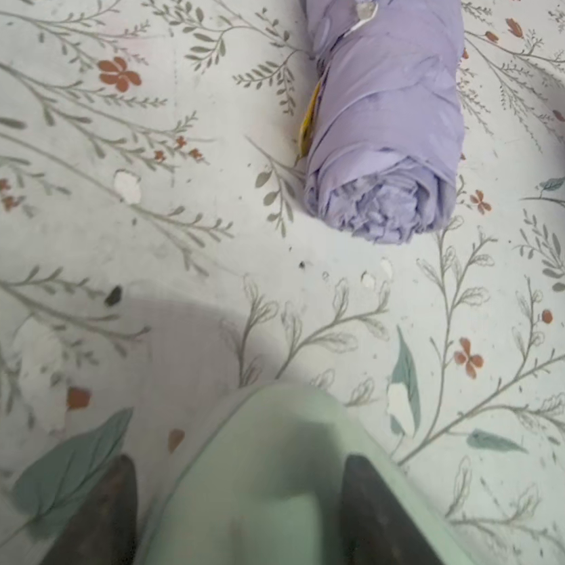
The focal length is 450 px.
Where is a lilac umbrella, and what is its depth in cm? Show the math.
Position in the image: (384, 9)
Endpoints: (313, 51), (462, 50)
Size in pixels = sqrt((462 - 313)^2 + (51 - 50)^2) = 149 px
Actual size: about 5.5 cm
Distance from the camera = focal length * actual size / size in pixels = 450 * 5.5 / 149 = 16.6 cm
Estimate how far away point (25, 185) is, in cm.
12.9
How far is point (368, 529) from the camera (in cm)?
7.6
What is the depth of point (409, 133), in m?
0.140
